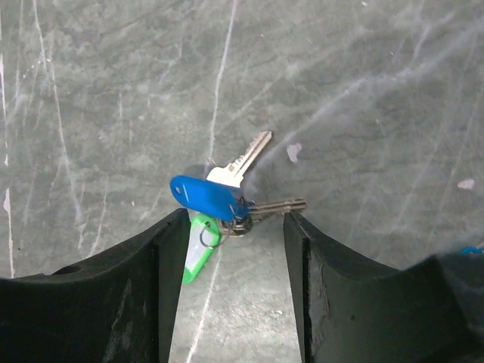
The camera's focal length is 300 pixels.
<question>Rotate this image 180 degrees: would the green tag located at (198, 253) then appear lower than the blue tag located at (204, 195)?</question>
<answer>no</answer>
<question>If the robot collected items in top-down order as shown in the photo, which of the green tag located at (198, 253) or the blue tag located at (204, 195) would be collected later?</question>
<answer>the green tag</answer>
